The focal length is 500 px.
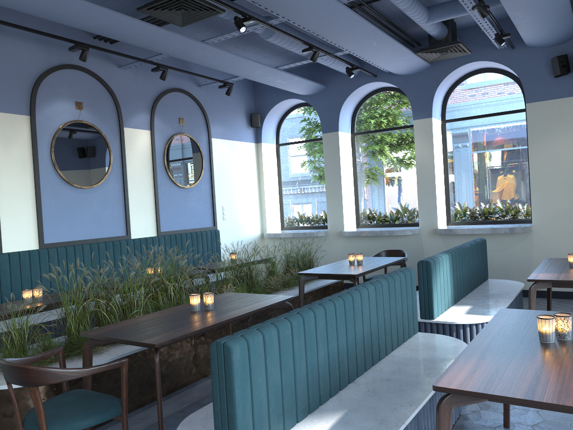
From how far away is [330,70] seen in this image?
27.7ft

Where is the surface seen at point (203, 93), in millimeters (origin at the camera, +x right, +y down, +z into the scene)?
(-1359, -2004, 8172)

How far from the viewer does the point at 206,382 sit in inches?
168

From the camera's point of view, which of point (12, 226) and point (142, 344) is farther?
point (12, 226)

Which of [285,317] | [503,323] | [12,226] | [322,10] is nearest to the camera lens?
[285,317]

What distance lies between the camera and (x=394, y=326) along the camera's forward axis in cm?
337

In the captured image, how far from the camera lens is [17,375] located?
2.41 metres

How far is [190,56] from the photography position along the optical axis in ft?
20.0

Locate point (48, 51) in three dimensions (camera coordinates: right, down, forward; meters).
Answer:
(-2.83, -1.95, 5.92)

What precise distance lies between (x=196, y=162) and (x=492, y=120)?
4.62m

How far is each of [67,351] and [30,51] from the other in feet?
12.6

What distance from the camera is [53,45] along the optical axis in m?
5.98

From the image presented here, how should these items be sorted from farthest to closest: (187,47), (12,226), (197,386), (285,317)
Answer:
(187,47), (12,226), (197,386), (285,317)

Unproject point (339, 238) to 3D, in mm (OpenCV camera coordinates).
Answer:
(905, 407, 8497)

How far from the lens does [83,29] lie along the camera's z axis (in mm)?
5064

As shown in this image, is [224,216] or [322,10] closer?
[322,10]

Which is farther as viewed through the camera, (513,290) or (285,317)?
(513,290)

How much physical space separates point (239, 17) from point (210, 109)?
332 cm

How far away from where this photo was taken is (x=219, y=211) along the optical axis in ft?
27.5

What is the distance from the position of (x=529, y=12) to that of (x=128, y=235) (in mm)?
5531

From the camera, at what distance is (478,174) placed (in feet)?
25.2

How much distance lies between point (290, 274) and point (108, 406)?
11.6ft

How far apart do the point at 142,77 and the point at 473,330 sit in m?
5.53
